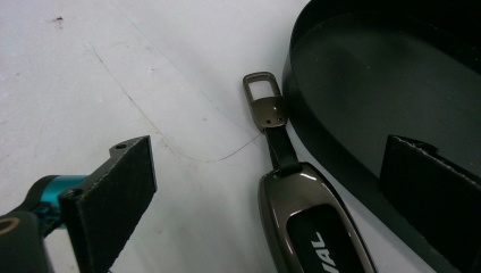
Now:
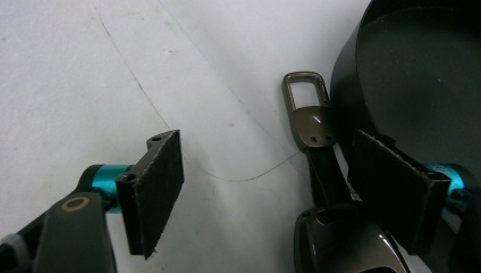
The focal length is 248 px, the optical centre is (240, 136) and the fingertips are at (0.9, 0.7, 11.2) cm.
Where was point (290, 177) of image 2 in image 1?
[255, 154]
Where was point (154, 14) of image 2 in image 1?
[137, 41]
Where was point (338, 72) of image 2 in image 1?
[285, 69]
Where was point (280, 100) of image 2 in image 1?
[242, 96]
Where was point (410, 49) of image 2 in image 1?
[343, 46]
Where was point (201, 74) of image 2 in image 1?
[178, 84]
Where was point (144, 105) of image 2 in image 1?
[134, 112]
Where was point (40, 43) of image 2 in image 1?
[47, 74]
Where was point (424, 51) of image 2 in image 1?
[354, 47]
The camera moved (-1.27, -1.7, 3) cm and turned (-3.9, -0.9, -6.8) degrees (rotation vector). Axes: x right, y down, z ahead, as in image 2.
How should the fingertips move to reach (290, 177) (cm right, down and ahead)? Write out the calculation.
In image 1: (255, 154)
Lens distortion: small
With the camera's turn undone = (255, 154) rotated by (3.9, 0.9, 6.8) degrees = (258, 139)
Parallax in y = 139 - 177 = -38 px
Pixels from centre = 139 - 136 = 3 px
Depth = (focal length * move down - pixels from centre * move ahead) / parallax = (248 * (-1.7) - 3 * 3) / (-38) = (-421.6 - 9) / (-38) = -430.6 / (-38) = 11.3 cm
Right of the camera = (x - centre x) * depth / focal length = (290 - 240) * 11.3 / 248 = 2.3 cm
Down from the camera = (y - centre y) * depth / focal length = (177 - 136) * 11.3 / 248 = 1.9 cm
Offset = (right, down, depth) - fingertips = (2.3, 1.9, 11.3) - (0.9, 0.7, 11.2) = (1.4, 1.2, 0.1) cm
Between the fingers? maybe
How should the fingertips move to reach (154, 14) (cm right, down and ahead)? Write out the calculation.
In image 1: (137, 41)
Lens distortion: small
With the camera's turn undone = (137, 41) rotated by (3.9, 0.9, 6.8) degrees = (152, 10)
Parallax in y = 10 - 14 = -4 px, too small to triangulate
Depth: about 13.8 cm
Right of the camera = (x - centre x) * depth / focal length = (154 - 240) * 13.8 / 248 = -4.8 cm
Down from the camera = (y - centre y) * depth / focal length = (14 - 136) * 13.8 / 248 = -6.8 cm
Offset = (right, down, depth) - fingertips = (-4.8, -6.8, 13.8) - (0.9, 0.7, 11.2) = (-5.7, -7.5, 2.6) cm
Between the fingers? no
